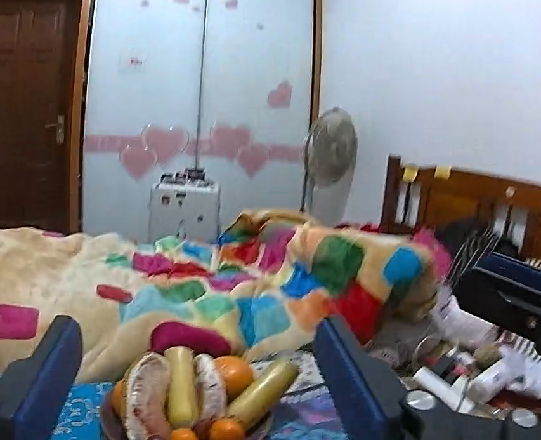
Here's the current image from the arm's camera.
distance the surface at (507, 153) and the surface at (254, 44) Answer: About 165 cm.
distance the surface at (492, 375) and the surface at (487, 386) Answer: About 4 cm.
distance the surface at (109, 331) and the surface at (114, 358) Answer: About 8 cm.
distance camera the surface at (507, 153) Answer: Its depth is about 134 cm.
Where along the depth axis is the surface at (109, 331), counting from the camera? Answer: The surface at (109, 331) sits about 66 cm away.
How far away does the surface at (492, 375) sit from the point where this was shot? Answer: Maybe 76 cm.
